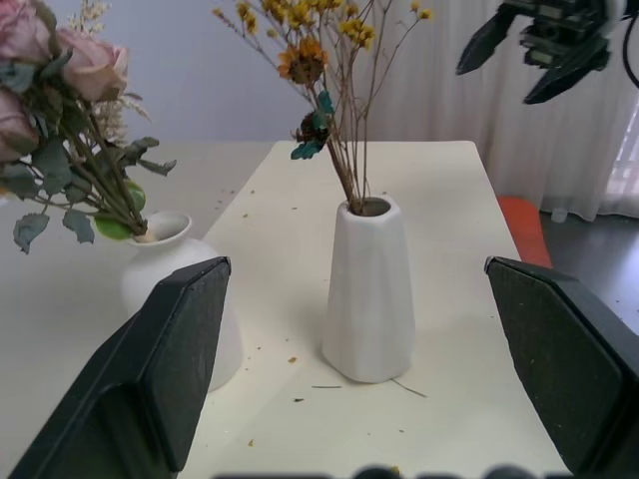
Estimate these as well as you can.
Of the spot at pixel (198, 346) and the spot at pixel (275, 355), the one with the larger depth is the spot at pixel (275, 355).
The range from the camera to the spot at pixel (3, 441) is 29 cm.
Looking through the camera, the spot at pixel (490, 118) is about 151 cm away.
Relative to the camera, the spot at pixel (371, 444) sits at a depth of 27 cm.
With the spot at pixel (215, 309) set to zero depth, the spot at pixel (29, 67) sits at 11 cm.
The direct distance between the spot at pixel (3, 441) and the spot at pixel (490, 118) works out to 164 cm.
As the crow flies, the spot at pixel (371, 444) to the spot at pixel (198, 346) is 24 cm.
